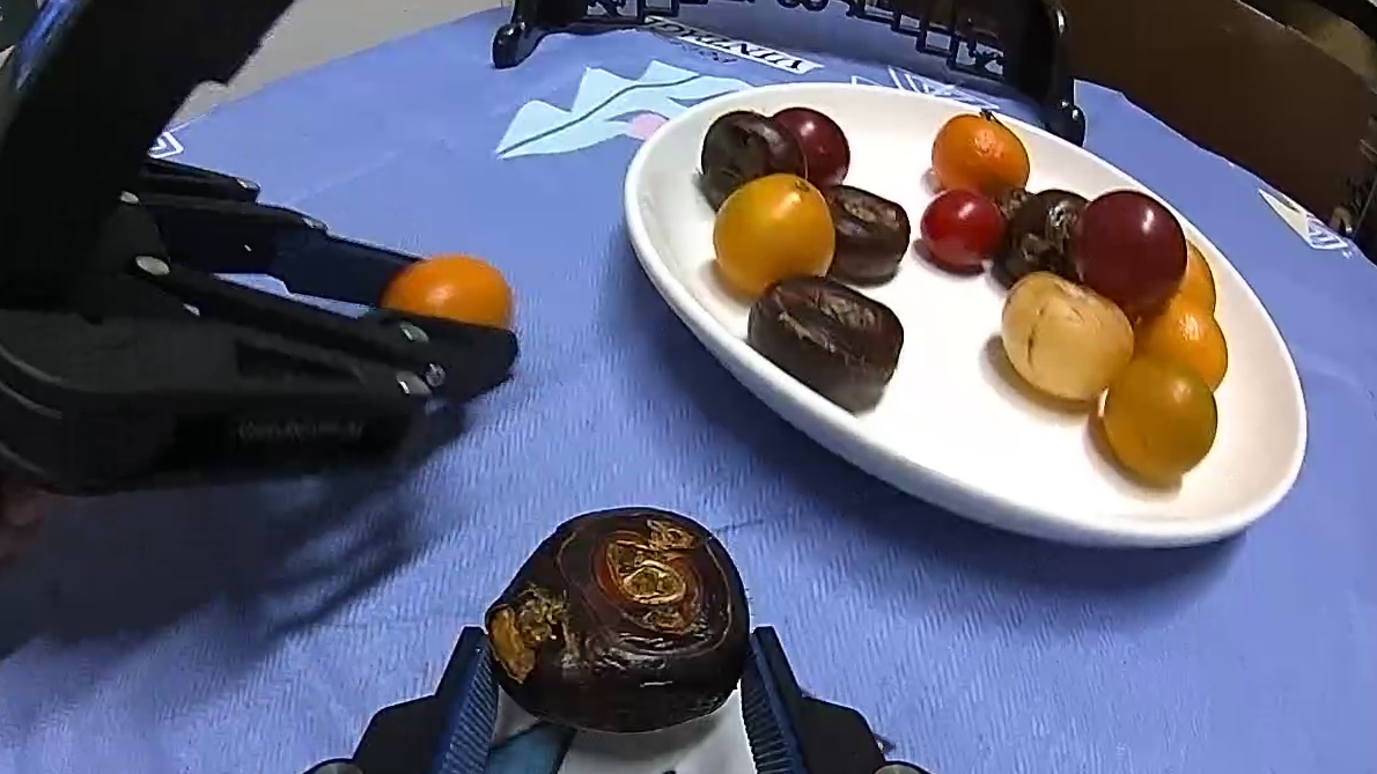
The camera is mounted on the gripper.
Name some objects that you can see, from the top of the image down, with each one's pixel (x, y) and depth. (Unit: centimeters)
1. dark red grape: [823, 144], 23.5 cm
2. red cherry tomato: [962, 229], 22.2 cm
3. beige round fruit: [773, 229], 19.2 cm
4. dark red grape: [1128, 249], 16.5 cm
5. beige round fruit: [1068, 341], 17.0 cm
6. beige round fruit: [1158, 418], 15.4 cm
7. white oval plate: [951, 429], 18.4 cm

